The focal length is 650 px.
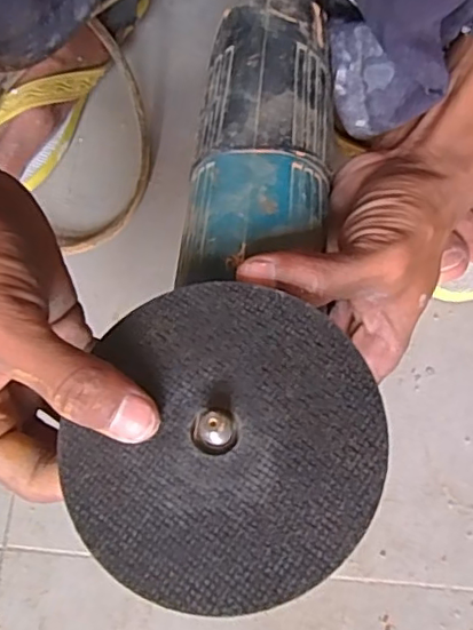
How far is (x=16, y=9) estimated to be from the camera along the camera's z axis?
282mm

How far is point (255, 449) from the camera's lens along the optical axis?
0.21 metres

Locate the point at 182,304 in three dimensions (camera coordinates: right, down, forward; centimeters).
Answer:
(-2.0, -0.4, 22.9)

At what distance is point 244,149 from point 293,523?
154mm

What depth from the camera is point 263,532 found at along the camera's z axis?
0.649 feet

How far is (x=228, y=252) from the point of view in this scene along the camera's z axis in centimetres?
25.7

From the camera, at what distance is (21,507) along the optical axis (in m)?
0.34

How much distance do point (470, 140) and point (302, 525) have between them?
6.87 inches

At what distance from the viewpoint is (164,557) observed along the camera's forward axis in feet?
0.65

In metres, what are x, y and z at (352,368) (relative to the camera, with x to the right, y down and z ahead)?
(0.036, 0.017, 0.214)

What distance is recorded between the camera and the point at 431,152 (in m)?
0.28

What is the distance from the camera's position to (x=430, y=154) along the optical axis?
0.907ft

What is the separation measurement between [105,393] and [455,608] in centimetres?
25.2

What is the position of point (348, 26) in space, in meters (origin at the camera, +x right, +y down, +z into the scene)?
(0.052, -0.137, 0.306)

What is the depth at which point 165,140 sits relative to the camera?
44.4cm

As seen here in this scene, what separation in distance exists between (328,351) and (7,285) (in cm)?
10.4
